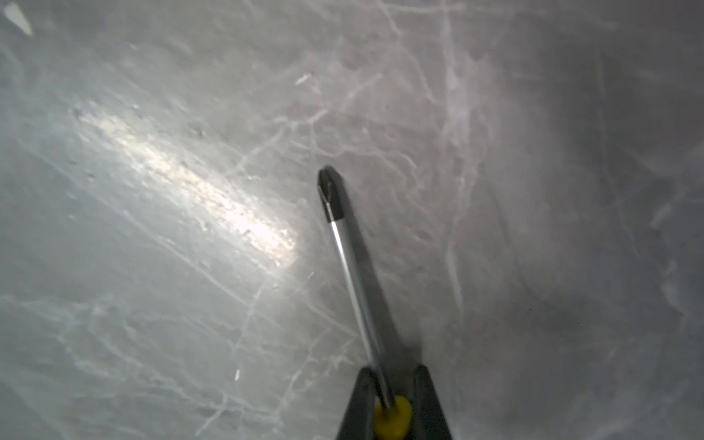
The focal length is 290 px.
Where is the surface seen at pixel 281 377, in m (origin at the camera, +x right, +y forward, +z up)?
(-0.022, 0.098, -0.047)

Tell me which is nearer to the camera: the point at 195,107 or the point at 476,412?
the point at 195,107

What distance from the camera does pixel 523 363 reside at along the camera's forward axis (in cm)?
9.3

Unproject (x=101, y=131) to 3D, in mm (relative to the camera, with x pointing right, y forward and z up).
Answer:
(-61, 80, 21)

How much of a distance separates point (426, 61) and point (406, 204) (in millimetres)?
35

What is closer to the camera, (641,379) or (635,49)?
(635,49)

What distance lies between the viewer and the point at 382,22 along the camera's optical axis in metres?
0.069

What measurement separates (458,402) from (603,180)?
8.2cm

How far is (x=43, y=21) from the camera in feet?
0.243

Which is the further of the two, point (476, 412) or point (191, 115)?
point (476, 412)

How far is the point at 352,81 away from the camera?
7.3 cm

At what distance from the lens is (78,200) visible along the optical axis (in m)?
0.085

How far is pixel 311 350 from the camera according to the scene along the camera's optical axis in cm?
9.5

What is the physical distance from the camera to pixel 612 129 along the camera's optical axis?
0.072 m

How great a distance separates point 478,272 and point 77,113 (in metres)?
0.112

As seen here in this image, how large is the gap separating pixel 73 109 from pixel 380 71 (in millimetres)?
74

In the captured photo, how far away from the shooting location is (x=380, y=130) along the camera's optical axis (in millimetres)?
76

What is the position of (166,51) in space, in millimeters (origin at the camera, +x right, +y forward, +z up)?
(-43, 74, 37)

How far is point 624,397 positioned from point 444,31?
13.4 cm

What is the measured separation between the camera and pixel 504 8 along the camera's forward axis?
66 millimetres

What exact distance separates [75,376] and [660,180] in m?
0.184
